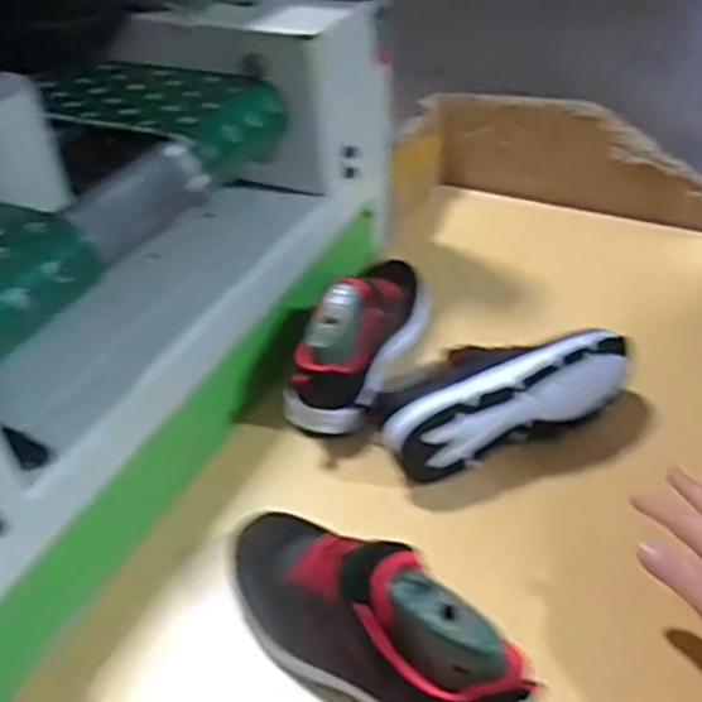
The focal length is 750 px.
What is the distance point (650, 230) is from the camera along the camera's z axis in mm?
923

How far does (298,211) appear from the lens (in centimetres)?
76.8

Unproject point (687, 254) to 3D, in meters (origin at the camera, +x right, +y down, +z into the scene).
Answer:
(0.400, -0.115, 0.892)

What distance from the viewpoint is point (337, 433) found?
0.69 metres

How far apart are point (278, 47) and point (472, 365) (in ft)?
1.13

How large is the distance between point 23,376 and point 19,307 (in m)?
0.10

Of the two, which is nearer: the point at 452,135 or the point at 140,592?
the point at 140,592

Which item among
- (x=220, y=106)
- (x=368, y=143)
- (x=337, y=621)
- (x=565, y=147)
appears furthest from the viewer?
(x=565, y=147)

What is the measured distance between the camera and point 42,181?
2.097ft

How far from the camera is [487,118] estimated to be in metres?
1.00

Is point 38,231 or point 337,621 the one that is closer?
point 337,621

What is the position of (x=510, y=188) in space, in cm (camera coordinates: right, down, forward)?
(22.2, -22.5, 104.1)

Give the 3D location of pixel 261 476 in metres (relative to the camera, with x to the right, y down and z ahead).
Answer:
(-0.078, 0.111, 0.660)

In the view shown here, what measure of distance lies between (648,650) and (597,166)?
2.103ft

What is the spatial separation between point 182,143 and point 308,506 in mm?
325

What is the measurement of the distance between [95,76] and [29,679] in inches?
22.49

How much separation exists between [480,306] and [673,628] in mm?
388

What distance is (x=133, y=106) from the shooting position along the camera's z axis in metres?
0.69

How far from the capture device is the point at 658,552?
0.51 meters

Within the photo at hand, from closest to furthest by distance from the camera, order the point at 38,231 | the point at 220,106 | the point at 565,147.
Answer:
the point at 38,231 < the point at 220,106 < the point at 565,147

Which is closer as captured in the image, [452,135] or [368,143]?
[368,143]

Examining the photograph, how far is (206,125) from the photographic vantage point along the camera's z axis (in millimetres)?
658

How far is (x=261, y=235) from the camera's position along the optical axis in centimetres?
73.7
